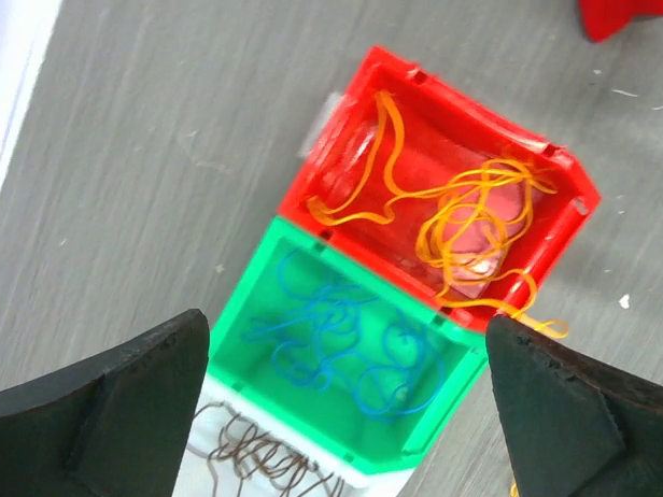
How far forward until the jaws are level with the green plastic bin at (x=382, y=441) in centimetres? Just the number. 3.7
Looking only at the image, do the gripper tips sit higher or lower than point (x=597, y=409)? higher
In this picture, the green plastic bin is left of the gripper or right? right
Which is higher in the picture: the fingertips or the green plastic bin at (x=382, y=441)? the fingertips
